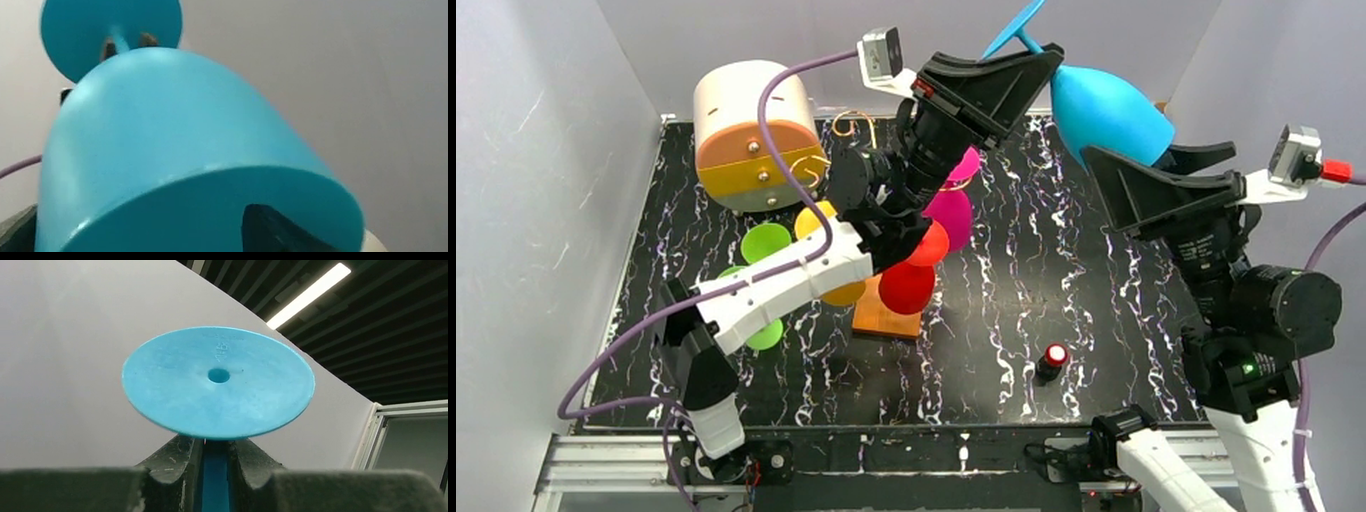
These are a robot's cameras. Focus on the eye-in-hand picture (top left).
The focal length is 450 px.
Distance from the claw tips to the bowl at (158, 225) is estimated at 3.8 cm.
